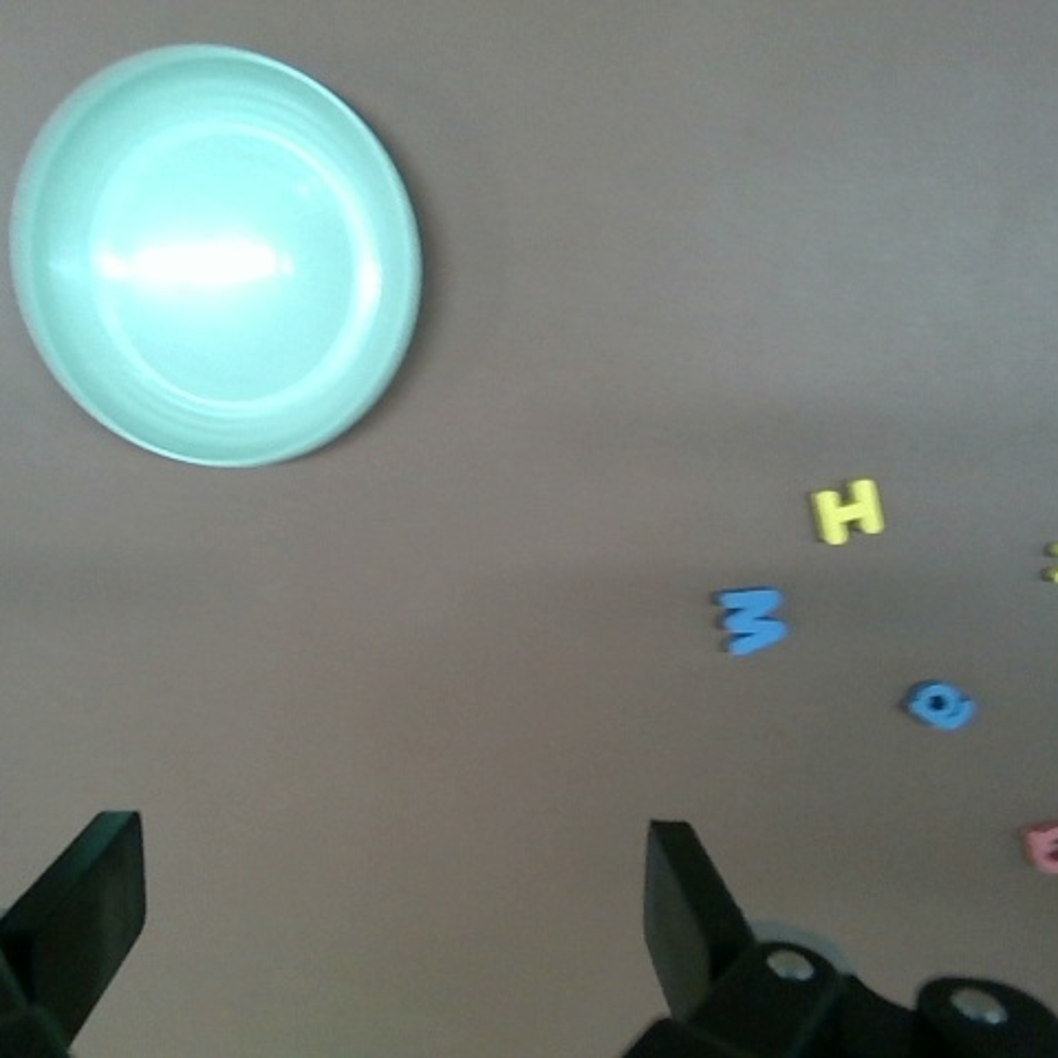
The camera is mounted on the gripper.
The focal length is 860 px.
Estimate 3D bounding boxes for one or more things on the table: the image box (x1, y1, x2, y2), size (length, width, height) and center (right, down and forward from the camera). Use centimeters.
light turquoise plate: [11, 46, 421, 465], [19.7, 19.4, 2.5], [-15.4, -13.4, 42.4] cm

